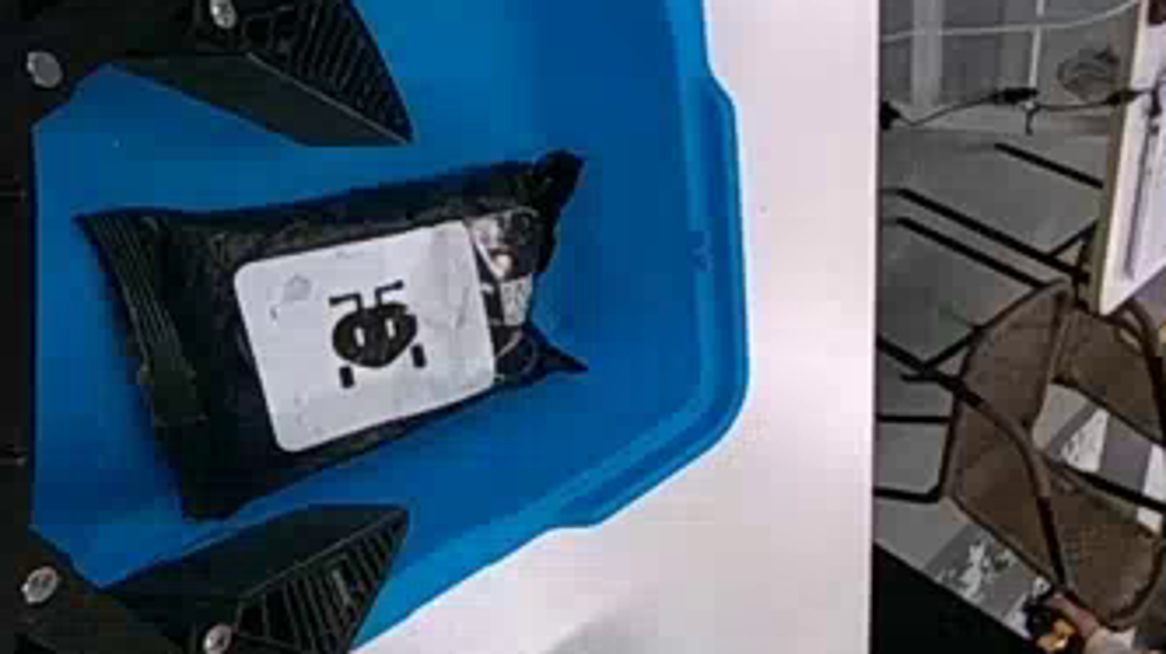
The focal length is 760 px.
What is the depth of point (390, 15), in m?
0.23
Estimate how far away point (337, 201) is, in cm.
22.7
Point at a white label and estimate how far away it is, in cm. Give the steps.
Position in the image: (299, 365)
Endpoints: (252, 361), (486, 303)
Apparent size = sqrt((486 - 252)**2 + (361 - 303)**2) = 241 px
Physical size ~ 6.7 cm
Depth = focal length * physical size / apparent size = 760 * 6.7 / 241 = 21.1 cm
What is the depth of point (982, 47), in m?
1.90
